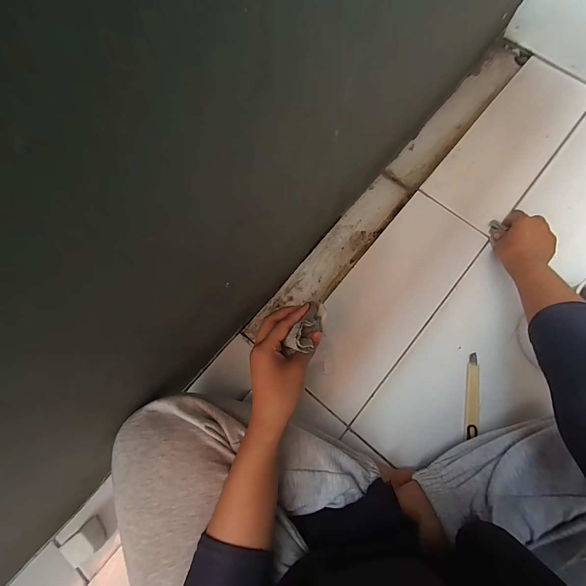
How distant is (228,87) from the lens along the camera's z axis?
71.0cm

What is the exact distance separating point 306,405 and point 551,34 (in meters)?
0.89

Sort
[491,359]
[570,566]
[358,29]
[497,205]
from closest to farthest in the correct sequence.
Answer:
[570,566] → [491,359] → [497,205] → [358,29]

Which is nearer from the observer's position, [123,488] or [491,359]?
[123,488]

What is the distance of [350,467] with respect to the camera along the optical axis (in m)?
0.37

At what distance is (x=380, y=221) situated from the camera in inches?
21.83

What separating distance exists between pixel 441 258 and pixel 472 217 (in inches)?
3.93

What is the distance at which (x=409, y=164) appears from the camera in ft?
1.90

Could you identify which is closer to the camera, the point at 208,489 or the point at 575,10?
the point at 208,489

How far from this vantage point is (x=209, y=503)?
12.17 inches

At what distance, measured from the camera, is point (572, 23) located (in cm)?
63.5

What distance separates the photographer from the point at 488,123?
58.4 centimetres

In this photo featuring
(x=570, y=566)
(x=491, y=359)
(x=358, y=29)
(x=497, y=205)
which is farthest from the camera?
(x=358, y=29)

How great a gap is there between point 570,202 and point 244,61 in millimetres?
726

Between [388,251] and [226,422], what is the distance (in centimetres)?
36.6

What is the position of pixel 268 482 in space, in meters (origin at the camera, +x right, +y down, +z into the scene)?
(-0.024, 0.187, 0.300)

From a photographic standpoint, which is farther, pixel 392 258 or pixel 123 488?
pixel 392 258

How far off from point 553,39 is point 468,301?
0.61 meters

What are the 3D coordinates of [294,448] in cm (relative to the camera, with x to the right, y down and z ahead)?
(0.2, 18.6, 36.3)

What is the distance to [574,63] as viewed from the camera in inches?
24.26

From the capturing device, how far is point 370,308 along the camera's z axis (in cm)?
50.2

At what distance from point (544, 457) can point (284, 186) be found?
0.47 meters

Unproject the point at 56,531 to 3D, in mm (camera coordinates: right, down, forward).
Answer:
(-344, 347, 442)
